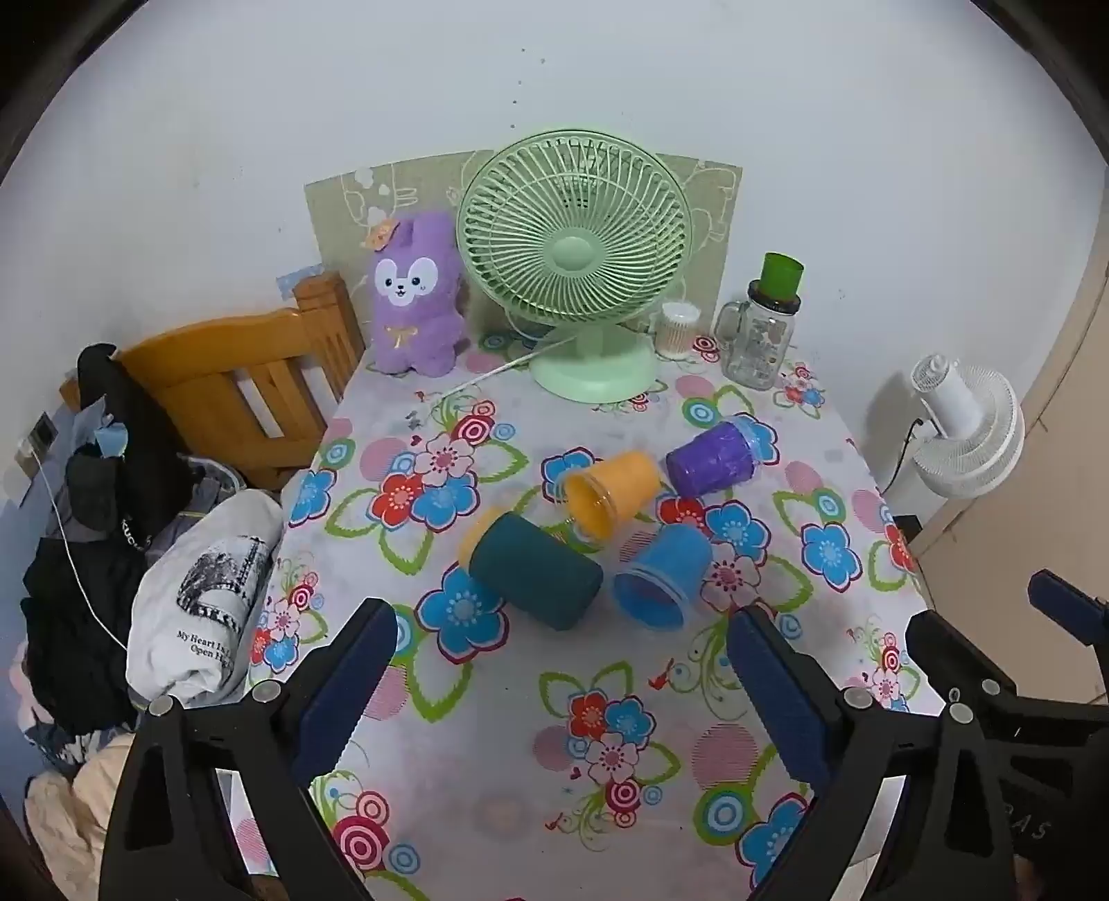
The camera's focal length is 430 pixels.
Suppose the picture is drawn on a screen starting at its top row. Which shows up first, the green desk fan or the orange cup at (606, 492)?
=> The green desk fan
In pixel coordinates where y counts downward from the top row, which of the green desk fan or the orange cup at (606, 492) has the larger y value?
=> The orange cup
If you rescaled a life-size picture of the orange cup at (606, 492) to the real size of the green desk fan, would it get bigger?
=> Yes
